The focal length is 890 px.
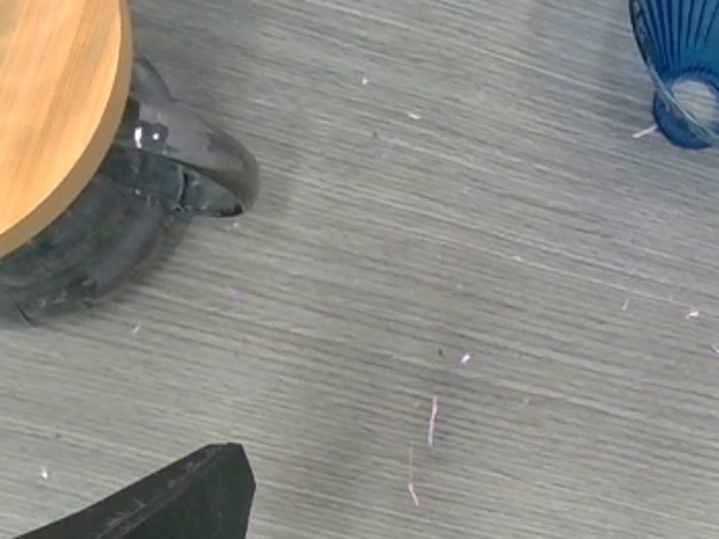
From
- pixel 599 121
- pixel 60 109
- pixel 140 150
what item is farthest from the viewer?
pixel 599 121

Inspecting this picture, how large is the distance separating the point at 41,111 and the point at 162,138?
0.032 meters

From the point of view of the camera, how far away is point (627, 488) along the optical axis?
302 mm

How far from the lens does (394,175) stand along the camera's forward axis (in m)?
0.329

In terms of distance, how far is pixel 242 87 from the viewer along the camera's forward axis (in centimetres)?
33.7

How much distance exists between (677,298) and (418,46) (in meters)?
0.134

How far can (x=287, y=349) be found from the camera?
0.316m

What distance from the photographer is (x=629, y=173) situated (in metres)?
0.327

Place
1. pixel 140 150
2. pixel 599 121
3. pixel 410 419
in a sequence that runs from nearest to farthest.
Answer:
pixel 140 150 < pixel 410 419 < pixel 599 121

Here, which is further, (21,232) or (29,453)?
(29,453)

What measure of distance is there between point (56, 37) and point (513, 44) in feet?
0.568

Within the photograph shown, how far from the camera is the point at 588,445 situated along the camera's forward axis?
30.6 cm

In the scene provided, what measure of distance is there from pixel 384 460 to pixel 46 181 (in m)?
0.145

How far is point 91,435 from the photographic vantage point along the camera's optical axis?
31.1 cm

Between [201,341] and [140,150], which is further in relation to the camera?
[201,341]

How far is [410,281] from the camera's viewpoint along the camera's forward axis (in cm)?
32.0

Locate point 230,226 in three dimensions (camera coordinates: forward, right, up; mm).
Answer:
(326, -43, 14)

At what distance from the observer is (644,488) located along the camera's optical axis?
302mm

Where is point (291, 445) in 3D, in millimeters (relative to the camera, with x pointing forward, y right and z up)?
(309, -22, -61)

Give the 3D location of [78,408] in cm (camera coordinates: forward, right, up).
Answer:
(31.4, -9.2, -4.8)

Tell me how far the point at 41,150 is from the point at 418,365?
14.4 cm

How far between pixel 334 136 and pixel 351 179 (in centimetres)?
1.7

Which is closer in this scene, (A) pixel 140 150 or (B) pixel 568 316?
(A) pixel 140 150
